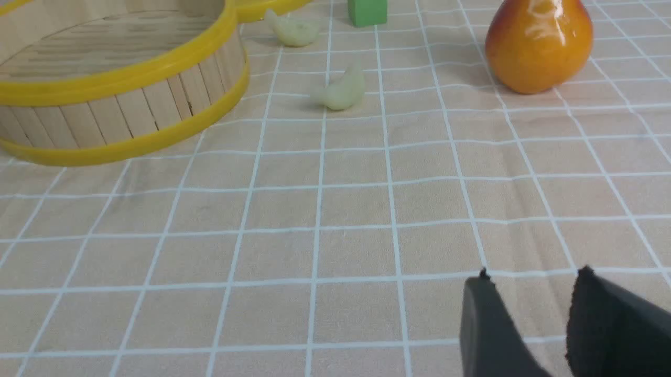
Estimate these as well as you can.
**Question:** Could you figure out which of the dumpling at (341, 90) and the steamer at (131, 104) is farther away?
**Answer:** The dumpling

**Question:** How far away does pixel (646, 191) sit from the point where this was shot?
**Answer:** Roughly 31.7 centimeters

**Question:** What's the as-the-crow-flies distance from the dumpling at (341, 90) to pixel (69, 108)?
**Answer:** Roughly 20.6 centimeters

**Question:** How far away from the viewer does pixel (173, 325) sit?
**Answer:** Roughly 26.3 centimeters

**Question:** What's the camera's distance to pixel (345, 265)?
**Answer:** Roughly 28.5 centimeters

